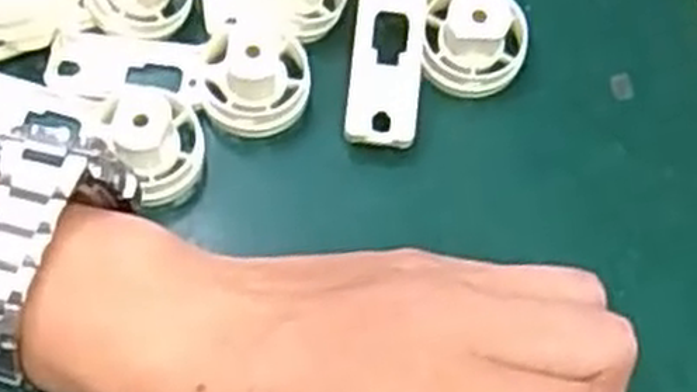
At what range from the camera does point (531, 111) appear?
1.332ft

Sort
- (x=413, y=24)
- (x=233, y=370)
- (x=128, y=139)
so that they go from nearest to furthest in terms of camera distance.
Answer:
1. (x=233, y=370)
2. (x=128, y=139)
3. (x=413, y=24)

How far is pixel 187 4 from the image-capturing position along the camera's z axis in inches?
15.74

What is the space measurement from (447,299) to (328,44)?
0.448ft

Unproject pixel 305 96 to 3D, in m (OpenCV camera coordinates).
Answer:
(-0.015, -0.035, 0.385)

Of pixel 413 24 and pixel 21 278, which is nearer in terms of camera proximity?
pixel 21 278

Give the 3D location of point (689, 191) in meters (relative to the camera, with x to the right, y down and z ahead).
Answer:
(0.120, -0.001, 0.394)

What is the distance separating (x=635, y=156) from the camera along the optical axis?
401mm

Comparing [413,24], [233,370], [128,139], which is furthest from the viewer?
[413,24]

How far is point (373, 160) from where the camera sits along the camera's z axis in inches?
15.40

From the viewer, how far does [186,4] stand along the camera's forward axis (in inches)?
15.76

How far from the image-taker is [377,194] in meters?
0.383

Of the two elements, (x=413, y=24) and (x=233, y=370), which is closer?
(x=233, y=370)

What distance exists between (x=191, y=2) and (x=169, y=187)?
78 millimetres

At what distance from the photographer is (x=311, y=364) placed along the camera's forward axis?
290mm

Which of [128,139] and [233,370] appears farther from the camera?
[128,139]

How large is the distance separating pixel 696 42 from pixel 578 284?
15.1cm

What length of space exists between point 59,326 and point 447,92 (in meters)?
0.171

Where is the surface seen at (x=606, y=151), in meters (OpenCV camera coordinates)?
(0.092, -0.016, 0.401)

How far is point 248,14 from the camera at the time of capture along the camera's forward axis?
0.401m

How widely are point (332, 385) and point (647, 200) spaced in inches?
6.29

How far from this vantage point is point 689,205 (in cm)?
39.2

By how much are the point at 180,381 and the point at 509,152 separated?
0.516 feet
